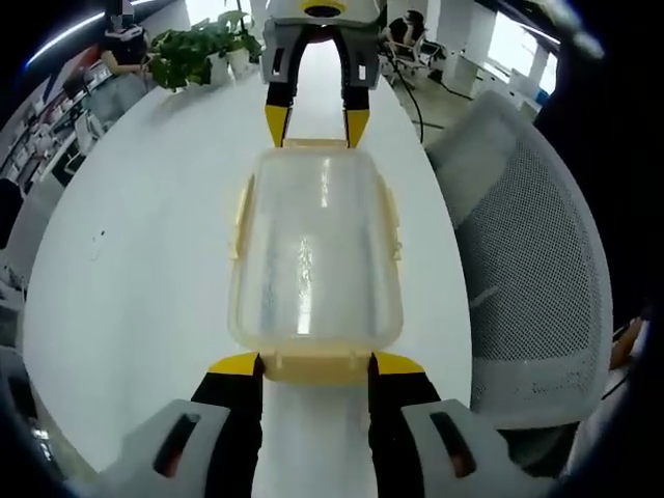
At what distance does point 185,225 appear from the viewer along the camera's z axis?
0.843ft

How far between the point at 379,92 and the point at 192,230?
528mm

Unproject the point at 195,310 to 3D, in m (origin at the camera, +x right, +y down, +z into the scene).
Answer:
(-0.145, 0.066, 0.208)

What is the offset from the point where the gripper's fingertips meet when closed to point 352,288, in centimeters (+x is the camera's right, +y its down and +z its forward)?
(2.5, -1.9, 6.0)

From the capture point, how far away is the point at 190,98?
48.5cm

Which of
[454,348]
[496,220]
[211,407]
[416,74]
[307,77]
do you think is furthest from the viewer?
[416,74]

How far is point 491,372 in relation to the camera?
0.563ft

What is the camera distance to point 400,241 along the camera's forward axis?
0.249 metres

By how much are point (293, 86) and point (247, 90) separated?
47.0 cm

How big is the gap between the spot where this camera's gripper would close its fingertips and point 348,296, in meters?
0.063

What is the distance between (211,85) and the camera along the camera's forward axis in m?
0.480

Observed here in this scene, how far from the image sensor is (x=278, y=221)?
0.202 metres

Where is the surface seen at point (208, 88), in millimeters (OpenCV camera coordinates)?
(-395, -544, 502)

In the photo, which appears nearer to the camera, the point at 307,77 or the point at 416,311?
the point at 416,311

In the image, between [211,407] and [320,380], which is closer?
[211,407]

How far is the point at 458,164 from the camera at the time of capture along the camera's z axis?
294 mm

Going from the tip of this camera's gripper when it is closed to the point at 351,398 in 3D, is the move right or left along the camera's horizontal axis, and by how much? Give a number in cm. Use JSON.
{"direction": "right", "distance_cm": 2.6}

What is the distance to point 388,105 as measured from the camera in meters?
0.411

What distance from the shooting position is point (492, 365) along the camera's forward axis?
0.574ft

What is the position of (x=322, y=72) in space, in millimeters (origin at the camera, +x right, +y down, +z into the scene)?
(-13, -559, 517)

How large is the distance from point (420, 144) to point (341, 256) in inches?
11.64

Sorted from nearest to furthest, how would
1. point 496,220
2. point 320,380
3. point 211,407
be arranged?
1. point 211,407
2. point 320,380
3. point 496,220

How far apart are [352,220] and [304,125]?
0.260 metres

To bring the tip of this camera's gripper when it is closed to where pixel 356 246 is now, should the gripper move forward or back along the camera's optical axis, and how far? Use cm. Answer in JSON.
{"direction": "forward", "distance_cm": 7.5}

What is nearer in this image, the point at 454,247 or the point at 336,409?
the point at 336,409

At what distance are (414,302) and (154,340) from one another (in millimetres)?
306

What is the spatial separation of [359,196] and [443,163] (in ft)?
0.732
